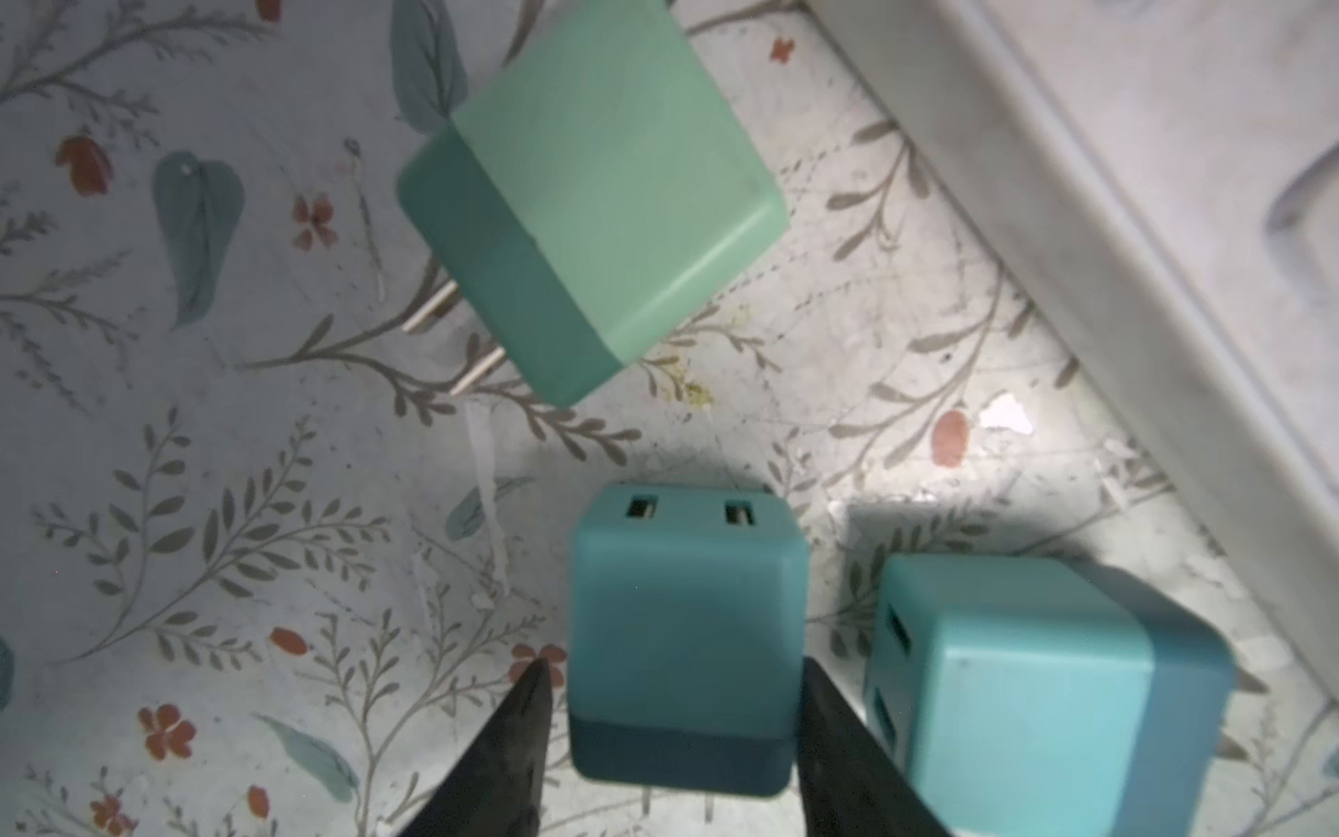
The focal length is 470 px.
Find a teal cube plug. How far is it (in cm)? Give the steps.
Position in the image: (684, 637)
Endpoints: (568, 631), (804, 647)
Span in pixels = sqrt((804 - 568)^2 + (647 - 631)^2) = 237 px
Physical span: about 3.8 cm
Depth = focal length * physical span / span in pixels = 470 * 3.8 / 237 = 7.5 cm
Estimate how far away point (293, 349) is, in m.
0.10
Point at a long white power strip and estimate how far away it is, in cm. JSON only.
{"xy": [1086, 217], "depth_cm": 5.9}
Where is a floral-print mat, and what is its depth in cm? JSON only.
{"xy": [217, 508], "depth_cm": 11.0}
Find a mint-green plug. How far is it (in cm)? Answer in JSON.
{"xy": [593, 217], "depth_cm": 6.5}
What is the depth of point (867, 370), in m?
0.09
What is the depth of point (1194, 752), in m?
0.07
